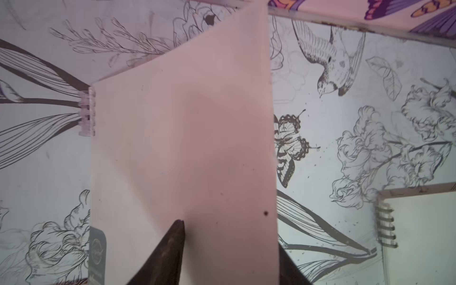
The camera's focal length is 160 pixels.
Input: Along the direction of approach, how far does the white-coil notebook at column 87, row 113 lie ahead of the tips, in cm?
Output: About 10.2 cm.
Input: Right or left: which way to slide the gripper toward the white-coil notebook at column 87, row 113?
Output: Left, that's it.
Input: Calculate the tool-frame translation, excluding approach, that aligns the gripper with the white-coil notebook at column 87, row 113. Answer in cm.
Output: Shift 14.2 cm to the left and 3.5 cm up.
